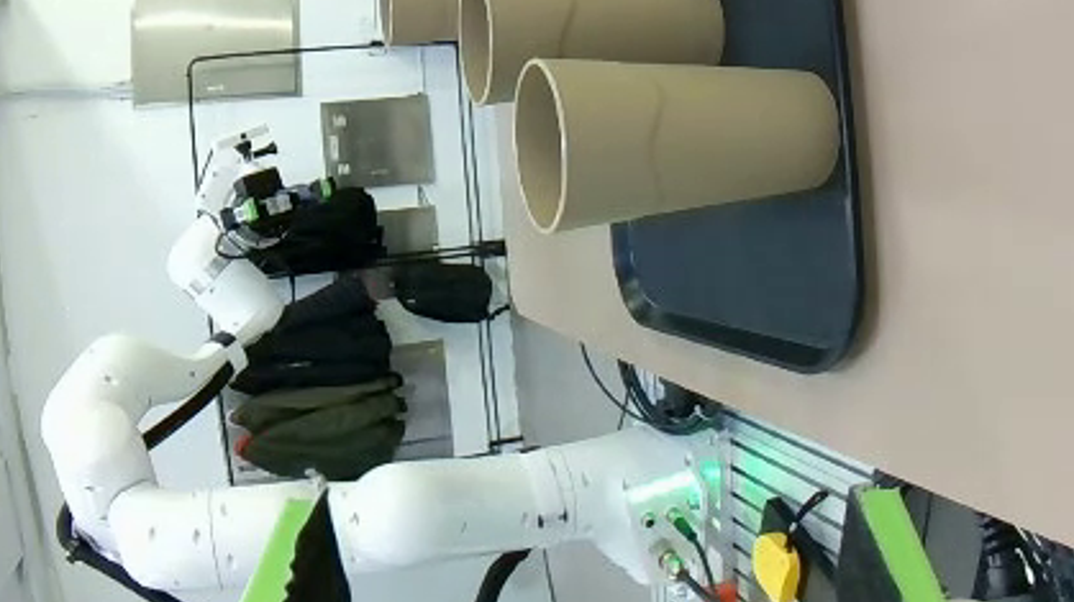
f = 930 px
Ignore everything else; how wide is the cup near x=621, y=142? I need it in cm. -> 7 cm
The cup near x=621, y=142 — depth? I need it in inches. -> 17 in
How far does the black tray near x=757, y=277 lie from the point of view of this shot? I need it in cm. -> 58 cm
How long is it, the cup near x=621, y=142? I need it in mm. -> 171 mm
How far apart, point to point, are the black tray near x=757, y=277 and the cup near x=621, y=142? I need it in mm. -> 195 mm
